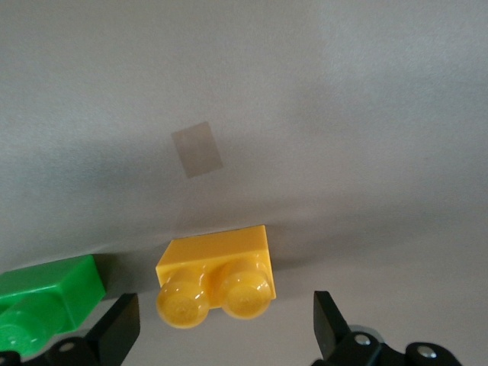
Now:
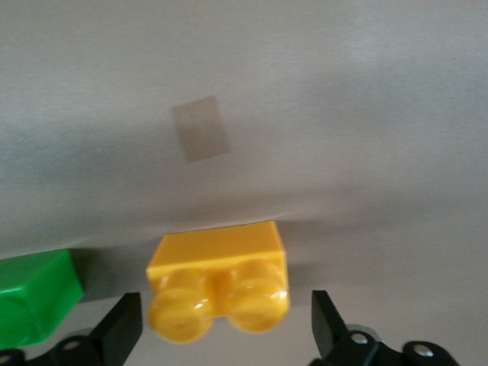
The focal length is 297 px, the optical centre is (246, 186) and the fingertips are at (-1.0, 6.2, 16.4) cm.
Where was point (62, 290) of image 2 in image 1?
[87, 289]
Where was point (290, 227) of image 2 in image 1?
[279, 230]
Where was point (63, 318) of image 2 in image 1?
[89, 313]
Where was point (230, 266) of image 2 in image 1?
[224, 263]
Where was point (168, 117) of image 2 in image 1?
[170, 140]
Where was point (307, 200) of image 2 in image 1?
[293, 206]
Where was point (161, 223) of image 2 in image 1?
[168, 230]
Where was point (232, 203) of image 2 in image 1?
[227, 211]
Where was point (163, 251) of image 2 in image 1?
[169, 253]
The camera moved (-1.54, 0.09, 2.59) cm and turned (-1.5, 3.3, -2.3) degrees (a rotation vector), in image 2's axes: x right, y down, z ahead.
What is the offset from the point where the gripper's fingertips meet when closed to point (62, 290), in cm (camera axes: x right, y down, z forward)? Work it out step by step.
In image 1: (87, 289)
Lens distortion: small
Without the rotation = (87, 289) rotated by (1.5, -3.3, 2.3) degrees = (62, 277)
Shift in y = 277 - 290 = -13 px
Pixels from centre = 277 - 186 = 91 px
Depth = (focal length * move down - pixels from centre * move ahead) / shift = (297 * 0.09 - 91 * 2.59) / (-13) = (26.73 - 235.69) / (-13) = -208.96 / (-13) = 16.1 cm
Right of the camera ≈ -10.1 cm
Down from the camera ≈ 5.8 cm
Offset = (right, down, depth) - fingertips = (-10.1, 5.8, 16.1) - (-1.0, 6.2, 16.4) = (-9.1, -0.4, -0.3) cm
Between the fingers? no
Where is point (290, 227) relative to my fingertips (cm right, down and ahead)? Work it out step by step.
In image 1: (279, 230)
Lens distortion: small
Without the rotation = (279, 230) rotated by (1.5, -3.3, 2.3) degrees = (260, 223)
Shift in x = 260 - 290 = -30 px
Pixels from centre = 260 - 246 = 14 px
Depth = (focal length * move right - pixels from centre * move ahead) / shift = (297 * (-1.54) - 14 * 2.59) / (-30) = (-457.38 - 36.26) / (-30) = -493.64 / (-30) = 16.5 cm
Right of the camera = (x - centre x) * depth / focal length = (290 - 246) * 16.5 / 297 = 2.4 cm
Down from the camera = (y - centre y) * depth / focal length = (227 - 186) * 16.5 / 297 = 2.3 cm
Offset = (right, down, depth) - fingertips = (2.4, 2.3, 16.5) - (-1.0, 6.2, 16.4) = (3.4, -3.9, 0.1) cm
Between the fingers? no
